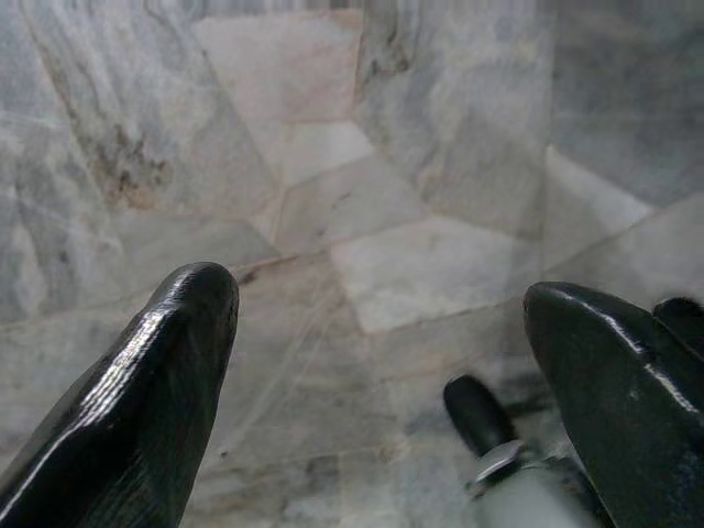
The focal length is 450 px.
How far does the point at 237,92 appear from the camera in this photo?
0.795 meters

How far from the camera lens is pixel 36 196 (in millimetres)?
872

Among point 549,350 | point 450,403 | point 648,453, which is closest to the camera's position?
point 648,453

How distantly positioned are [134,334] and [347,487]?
69.5 cm

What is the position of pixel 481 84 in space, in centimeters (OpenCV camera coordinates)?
(20.0, -28.3, 70.2)

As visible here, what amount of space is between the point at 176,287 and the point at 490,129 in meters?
0.692

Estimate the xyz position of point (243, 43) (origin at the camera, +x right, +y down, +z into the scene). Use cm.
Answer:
(-20.3, -39.9, 80.6)

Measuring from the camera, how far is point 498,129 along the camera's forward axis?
68.9cm

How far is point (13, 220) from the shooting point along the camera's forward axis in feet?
2.884

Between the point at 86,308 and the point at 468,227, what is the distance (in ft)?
2.284

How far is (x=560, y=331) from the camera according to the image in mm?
87

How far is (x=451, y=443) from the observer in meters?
0.653

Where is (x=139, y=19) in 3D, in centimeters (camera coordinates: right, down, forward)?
(-42.5, -47.9, 86.9)

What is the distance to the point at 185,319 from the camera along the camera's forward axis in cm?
7.1

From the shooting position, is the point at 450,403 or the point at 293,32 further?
the point at 293,32

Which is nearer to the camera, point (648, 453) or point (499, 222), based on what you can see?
point (648, 453)

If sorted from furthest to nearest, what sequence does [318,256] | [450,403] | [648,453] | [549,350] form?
[318,256] → [450,403] → [549,350] → [648,453]

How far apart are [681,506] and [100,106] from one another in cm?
102.6

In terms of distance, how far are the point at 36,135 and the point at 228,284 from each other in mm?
1042

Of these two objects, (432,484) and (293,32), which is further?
(293,32)

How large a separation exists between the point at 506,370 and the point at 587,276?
18.0 cm

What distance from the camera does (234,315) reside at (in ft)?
0.326

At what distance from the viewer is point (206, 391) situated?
7.9 cm
